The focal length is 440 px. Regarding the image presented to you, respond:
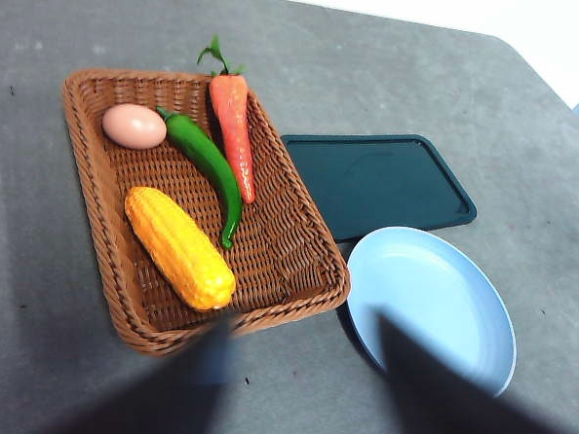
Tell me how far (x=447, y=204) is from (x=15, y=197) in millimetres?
510

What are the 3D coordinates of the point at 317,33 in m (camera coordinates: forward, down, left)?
(0.785, -0.328, -0.050)

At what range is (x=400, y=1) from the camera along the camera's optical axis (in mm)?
934

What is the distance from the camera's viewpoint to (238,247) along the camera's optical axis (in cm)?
43.8

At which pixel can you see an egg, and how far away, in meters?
(135, 127), 0.440 meters

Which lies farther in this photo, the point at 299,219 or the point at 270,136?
the point at 270,136

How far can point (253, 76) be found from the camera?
0.640m

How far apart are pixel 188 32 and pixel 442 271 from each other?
485 mm

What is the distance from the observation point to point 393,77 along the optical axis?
791 mm

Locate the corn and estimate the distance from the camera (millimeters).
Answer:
(178, 247), 359 millimeters

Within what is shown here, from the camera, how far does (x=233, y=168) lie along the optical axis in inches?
18.26

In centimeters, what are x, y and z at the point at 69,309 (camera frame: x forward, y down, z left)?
(35.8, 7.3, 17.3)

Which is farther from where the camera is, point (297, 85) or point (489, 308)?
point (297, 85)

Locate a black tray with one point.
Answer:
[375,182]

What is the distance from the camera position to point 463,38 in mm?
1031

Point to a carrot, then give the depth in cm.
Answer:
(234, 133), 46.9 cm

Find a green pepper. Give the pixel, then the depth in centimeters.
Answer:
(209, 164), 45.5 centimeters

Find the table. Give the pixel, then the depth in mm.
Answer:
(395,64), 822 mm

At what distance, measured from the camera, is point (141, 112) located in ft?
1.456

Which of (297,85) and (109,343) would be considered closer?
(109,343)

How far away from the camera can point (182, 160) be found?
18.80 inches

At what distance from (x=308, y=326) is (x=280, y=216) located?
11.1cm
